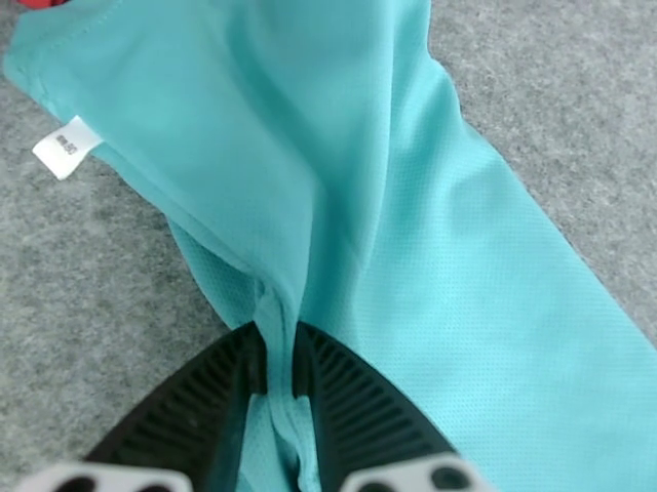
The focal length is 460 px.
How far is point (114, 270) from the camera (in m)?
0.15
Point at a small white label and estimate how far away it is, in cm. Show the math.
Pixel: (67, 146)
Edge pixels: (53, 132), (81, 160)
Apparent size = sqrt((81 - 53)**2 + (160 - 132)**2) = 40 px
Actual size ~ 1.2 cm
Distance from the camera = focal length * actual size / apparent size = 460 * 1.2 / 40 = 13.8 cm
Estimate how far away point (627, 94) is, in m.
0.18
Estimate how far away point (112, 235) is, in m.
0.15
